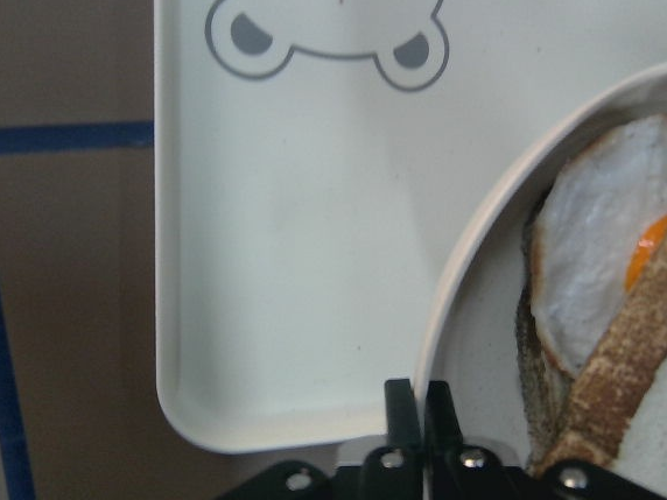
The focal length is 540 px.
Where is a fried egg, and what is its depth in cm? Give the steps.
Position in the image: (611, 202)
Edges: (540, 338), (658, 115)
Apparent size = sqrt((658 - 540)^2 + (338 - 115)^2) = 252 px
Physical size ≈ 7.8 cm
Distance = focal length * physical size / apparent size = 540 * 7.8 / 252 = 16.7 cm
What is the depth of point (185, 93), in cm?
21.5
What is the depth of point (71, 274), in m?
0.216
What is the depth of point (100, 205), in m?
0.215
